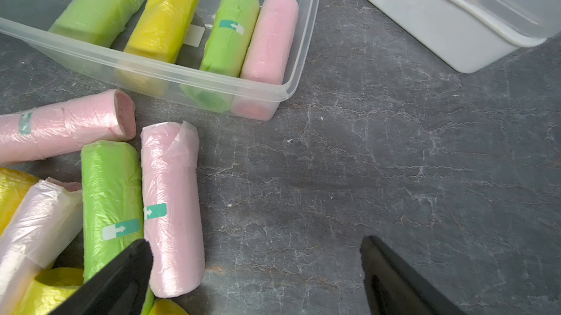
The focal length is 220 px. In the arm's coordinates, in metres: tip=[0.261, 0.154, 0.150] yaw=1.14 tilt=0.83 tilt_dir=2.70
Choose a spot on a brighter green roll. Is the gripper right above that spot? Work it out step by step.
Brighter green roll: at (110, 163)
Going straight down, the gripper lands at: (252, 236)
Gap right in the picture ≈ -0.131 m
Gap up in the picture ≈ 0.059 m
Picture right, in the arm's axes = (cos(yaw), sin(yaw)) = (cos(1.14), sin(1.14)) = (0.418, 0.909)
Picture up, in the arm's axes = (-sin(yaw), cos(yaw)) = (-0.909, 0.418)
Move = gap right × picture right + gap up × picture up = -0.131 × (0.418, 0.909) + 0.059 × (-0.909, 0.418) = (-0.108, -0.094) m
Target = tip + move = (0.261, 0.154) + (-0.108, -0.094) = (0.153, 0.060) m
Length of the move = √((-0.108)² + (-0.094)²) = 0.143 m
Lined up (within 0.02 m)? 0.143 ≥ 0.02, so no
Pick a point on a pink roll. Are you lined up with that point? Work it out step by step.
Pink roll: at (50, 130)
Going straight down, the gripper lands at: (252, 236)
Gap right in the picture ≈ -0.194 m
Gap up in the picture ≈ 0.087 m
Picture right, in the arm's axes = (cos(yaw), sin(yaw)) = (cos(1.14), sin(1.14)) = (0.418, 0.909)
Picture up, in the arm's axes = (-sin(yaw), cos(yaw)) = (-0.909, 0.418)
Move = gap right × picture right + gap up × picture up = -0.194 × (0.418, 0.909) + 0.087 × (-0.909, 0.418) = (-0.160, -0.140) m
Target = tip + move = (0.261, 0.154) + (-0.160, -0.140) = (0.101, 0.014) m
Length of the move = √((-0.160)² + (-0.140)²) = 0.213 m
Lined up (within 0.02 m)? 0.213 ≥ 0.02, so no
